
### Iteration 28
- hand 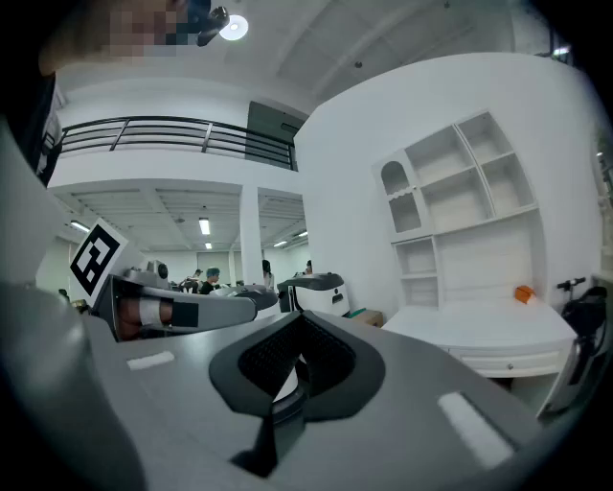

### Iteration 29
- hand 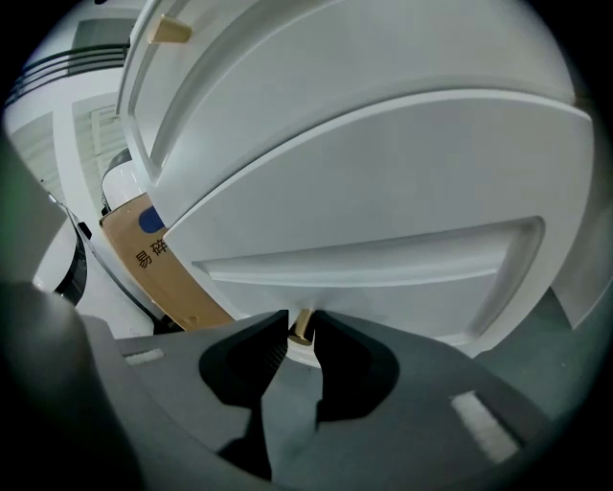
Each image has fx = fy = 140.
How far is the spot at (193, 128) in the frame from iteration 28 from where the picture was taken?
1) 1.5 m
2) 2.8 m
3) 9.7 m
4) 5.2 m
1
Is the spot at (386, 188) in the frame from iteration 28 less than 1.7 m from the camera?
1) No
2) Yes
2
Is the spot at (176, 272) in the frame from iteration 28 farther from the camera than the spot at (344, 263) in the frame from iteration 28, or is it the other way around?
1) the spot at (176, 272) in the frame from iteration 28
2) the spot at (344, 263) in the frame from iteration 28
1
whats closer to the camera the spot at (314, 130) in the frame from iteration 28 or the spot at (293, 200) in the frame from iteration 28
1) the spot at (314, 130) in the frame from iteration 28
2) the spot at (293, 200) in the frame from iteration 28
1
